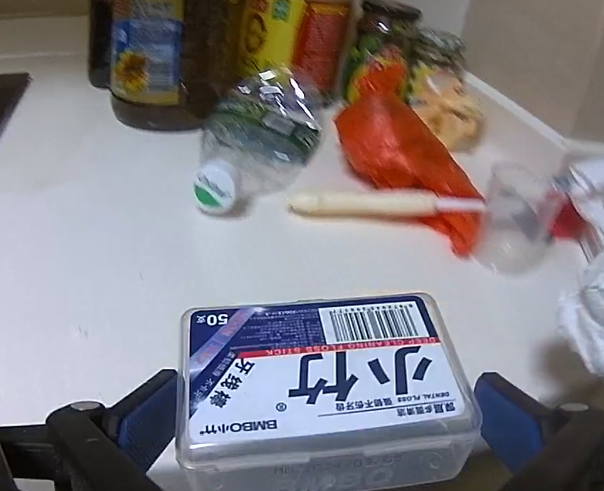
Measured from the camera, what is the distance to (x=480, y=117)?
0.552 m

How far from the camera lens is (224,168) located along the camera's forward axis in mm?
337

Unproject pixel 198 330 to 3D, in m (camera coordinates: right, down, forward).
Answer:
(-0.030, 0.024, 0.153)

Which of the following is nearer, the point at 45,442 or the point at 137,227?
the point at 45,442

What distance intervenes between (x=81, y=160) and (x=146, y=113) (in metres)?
0.076

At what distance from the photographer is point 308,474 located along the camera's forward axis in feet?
0.424

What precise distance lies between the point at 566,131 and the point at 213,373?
0.430m

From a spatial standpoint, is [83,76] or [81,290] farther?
[83,76]

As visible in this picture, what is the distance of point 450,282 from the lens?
13.00 inches

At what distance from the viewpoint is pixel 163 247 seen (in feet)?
1.044

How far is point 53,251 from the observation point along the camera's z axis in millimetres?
298

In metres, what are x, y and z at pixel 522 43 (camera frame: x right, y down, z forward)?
(0.226, -0.211, 0.494)

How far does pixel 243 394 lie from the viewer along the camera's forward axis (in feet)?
0.443

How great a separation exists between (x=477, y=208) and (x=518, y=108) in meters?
0.200

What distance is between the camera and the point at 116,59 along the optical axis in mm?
429

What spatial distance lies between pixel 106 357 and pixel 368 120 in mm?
253

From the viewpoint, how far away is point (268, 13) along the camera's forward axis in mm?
487

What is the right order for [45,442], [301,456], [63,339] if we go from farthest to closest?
[63,339], [301,456], [45,442]

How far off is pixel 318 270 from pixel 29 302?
16.9cm

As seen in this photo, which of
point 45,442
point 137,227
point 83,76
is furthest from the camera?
point 83,76

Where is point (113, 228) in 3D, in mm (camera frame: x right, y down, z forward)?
(-120, -11, 327)

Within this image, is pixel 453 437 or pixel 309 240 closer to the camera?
pixel 453 437

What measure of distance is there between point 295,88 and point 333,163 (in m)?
0.096
